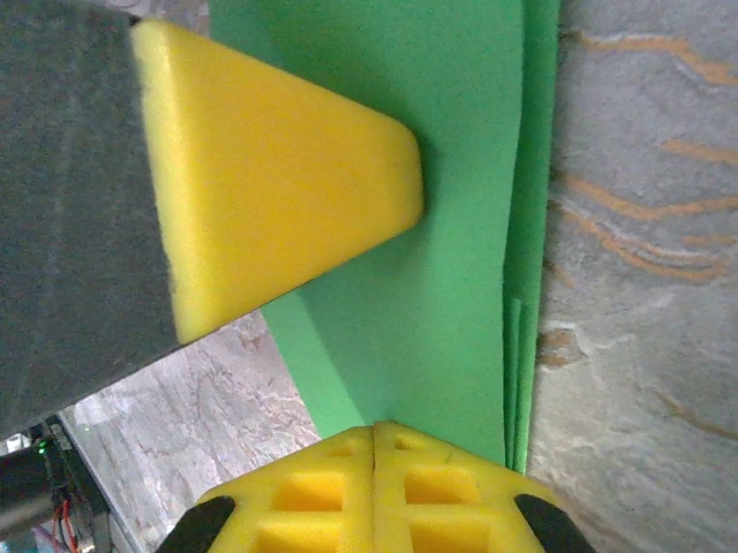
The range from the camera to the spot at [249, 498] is 64 millimetres.
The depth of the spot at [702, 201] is 51 millimetres.
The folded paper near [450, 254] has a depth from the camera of 73 millimetres.
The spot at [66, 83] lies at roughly 47 millimetres from the camera.
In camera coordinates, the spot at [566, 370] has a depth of 66 millimetres.
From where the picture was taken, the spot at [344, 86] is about 82 millimetres away.
